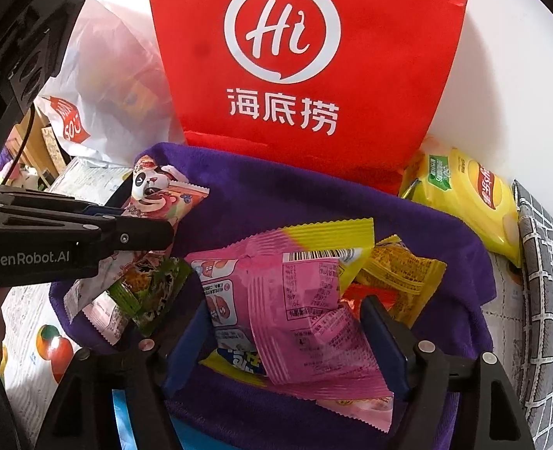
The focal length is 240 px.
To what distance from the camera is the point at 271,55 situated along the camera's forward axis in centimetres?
13.6

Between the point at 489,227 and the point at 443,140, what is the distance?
117 mm

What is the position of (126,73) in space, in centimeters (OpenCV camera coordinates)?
(-16.2, -16.4, 18.3)

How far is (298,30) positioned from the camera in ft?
0.38

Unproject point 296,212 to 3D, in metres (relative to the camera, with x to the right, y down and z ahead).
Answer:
(0.018, -0.011, 0.214)

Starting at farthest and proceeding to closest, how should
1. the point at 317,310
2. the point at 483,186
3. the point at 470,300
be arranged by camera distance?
the point at 483,186, the point at 470,300, the point at 317,310

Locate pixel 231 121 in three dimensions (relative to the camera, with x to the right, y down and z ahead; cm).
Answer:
(-4.1, -9.3, 19.9)

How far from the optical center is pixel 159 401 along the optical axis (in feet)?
0.15

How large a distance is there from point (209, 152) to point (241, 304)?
0.17 m

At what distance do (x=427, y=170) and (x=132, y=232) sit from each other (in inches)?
9.31

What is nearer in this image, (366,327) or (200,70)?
(366,327)

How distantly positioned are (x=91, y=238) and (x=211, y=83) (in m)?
0.16

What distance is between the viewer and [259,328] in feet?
0.30

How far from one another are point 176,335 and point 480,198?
27.6 cm

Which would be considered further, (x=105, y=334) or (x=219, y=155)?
(x=219, y=155)

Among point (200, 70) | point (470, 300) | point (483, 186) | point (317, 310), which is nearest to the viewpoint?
point (317, 310)

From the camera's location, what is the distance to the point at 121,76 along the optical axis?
0.18 m

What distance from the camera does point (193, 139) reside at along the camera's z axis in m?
0.23

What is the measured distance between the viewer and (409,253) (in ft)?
0.44

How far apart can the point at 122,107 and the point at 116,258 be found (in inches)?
7.24

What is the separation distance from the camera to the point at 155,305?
0.14 metres

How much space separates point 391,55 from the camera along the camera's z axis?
0.342ft

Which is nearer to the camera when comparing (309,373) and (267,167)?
(309,373)
